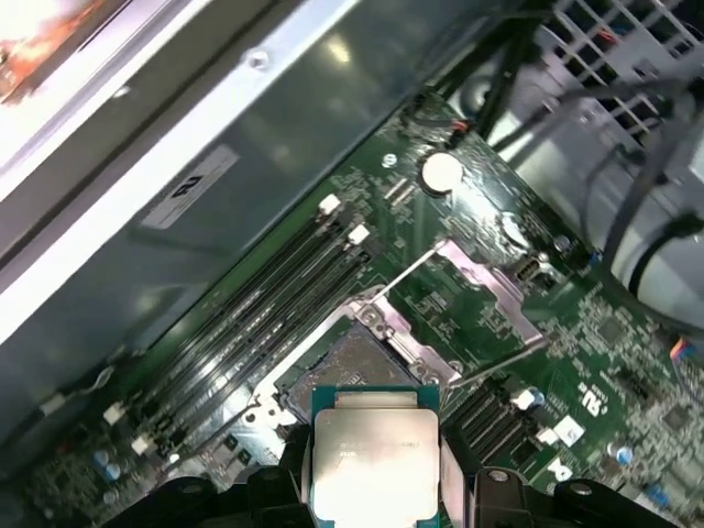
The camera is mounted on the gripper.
Q: what is distance of the open cpu socket near (347, 369) to the camera
Tell me briefly.
A: 22.6 cm.
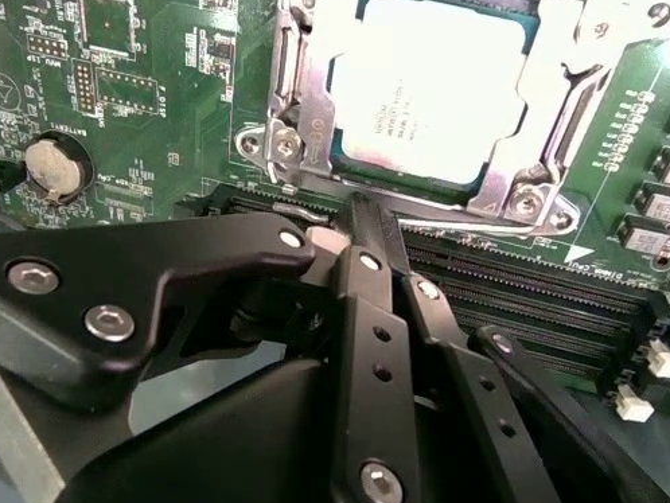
Q: what is distance of the cpu near (436, 81) to the camera
Tell me briefly.
A: 13.5 cm.
